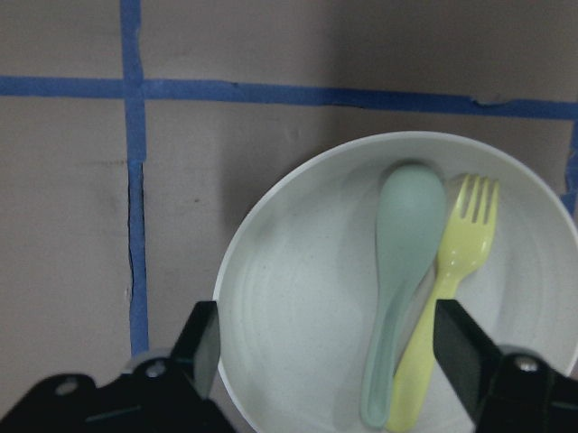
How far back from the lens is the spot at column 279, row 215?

Approx. 229mm.

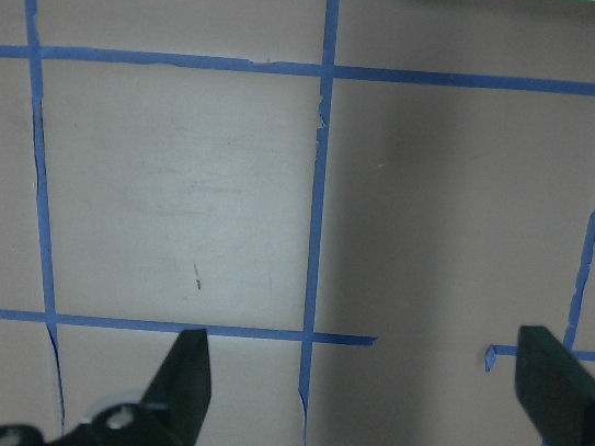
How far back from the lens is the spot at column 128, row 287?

Approx. 473mm.

